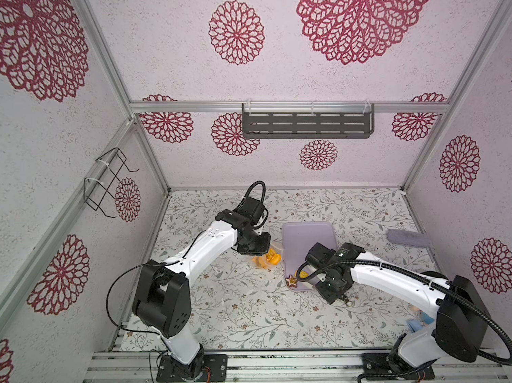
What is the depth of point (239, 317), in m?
0.86
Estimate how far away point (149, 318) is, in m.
0.47
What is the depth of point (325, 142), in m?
1.11
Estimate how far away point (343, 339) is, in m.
0.81
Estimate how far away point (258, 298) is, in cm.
89.7
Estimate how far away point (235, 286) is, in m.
0.93
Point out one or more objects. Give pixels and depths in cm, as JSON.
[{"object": "grey fabric glasses case", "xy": [404, 237], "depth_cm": 102.0}]
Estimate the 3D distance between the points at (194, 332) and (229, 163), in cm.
70.9
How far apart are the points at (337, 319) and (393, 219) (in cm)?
53.5
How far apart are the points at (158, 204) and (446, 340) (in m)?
1.20
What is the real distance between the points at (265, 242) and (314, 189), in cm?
55.9
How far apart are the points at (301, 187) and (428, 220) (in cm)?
59.5
